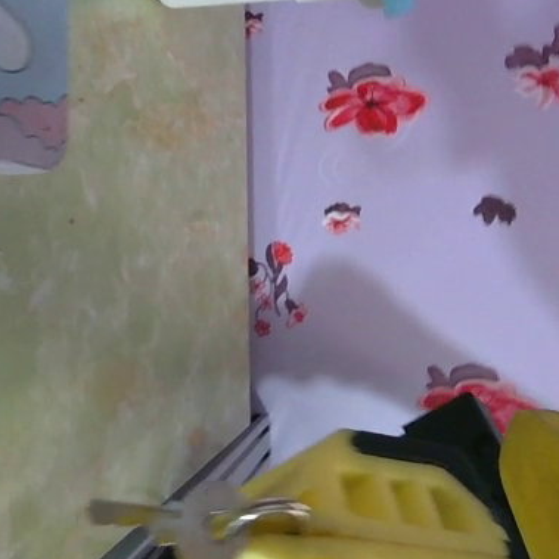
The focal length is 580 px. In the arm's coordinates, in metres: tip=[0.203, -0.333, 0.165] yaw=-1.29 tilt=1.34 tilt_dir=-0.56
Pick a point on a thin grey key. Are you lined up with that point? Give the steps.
Thin grey key: pixel (157, 516)
Spot straight below the gripper: left of the image
Gap right in the image ≈ 0.016 m
Gap up in the image ≈ -0.023 m
Image right, in the arm's axes = (cos(yaw), sin(yaw)) = (cos(-1.29), sin(-1.29)) = (0.277, -0.961)
Image up, in the arm's axes = (-sin(yaw), cos(yaw)) = (0.961, 0.277)
Move = gap right · image right + gap up · image up = 0.016 · (0.277, -0.961) + (-0.023) · (0.961, 0.277) = (-0.018, -0.022) m
Target = tip + move = (0.203, -0.333) + (-0.018, -0.022) = (0.185, -0.355) m
Length of the move = √((-0.018)² + (-0.022)²) = 0.028 m
Lined up (within 0.02 m)? 0.028 ≥ 0.02, so no
